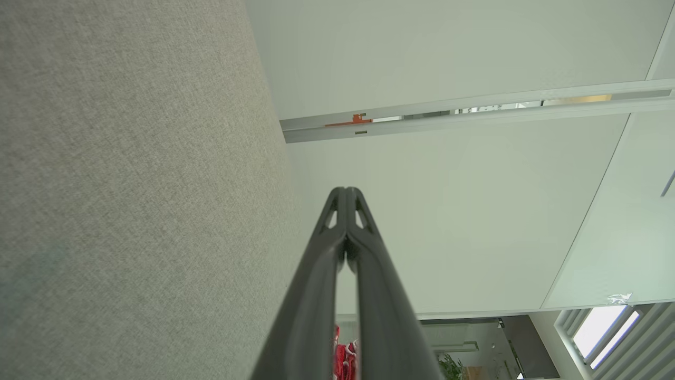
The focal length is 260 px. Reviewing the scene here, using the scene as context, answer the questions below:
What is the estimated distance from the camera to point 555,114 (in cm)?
68.2

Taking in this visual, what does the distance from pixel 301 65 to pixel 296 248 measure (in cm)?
47.5

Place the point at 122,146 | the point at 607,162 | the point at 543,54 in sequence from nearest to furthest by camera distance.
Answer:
the point at 122,146 < the point at 543,54 < the point at 607,162

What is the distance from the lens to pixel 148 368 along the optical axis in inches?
6.18

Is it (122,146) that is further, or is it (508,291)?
(508,291)

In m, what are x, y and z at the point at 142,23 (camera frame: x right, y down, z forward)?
(-0.134, -0.108, 0.168)

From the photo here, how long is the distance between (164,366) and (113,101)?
17.6cm

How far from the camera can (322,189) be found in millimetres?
865

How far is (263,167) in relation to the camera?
332mm

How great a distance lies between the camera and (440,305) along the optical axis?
3.787ft

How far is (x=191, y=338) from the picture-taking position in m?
0.192

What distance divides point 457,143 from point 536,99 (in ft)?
0.731

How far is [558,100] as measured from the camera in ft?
2.177

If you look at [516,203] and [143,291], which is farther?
[516,203]

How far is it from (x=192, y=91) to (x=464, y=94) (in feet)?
2.181

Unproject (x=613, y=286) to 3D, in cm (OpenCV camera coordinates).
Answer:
(113.1, 43.3, 99.3)

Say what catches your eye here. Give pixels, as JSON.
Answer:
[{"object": "window", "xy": [607, 330]}]

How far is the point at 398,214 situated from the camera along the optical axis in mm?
898
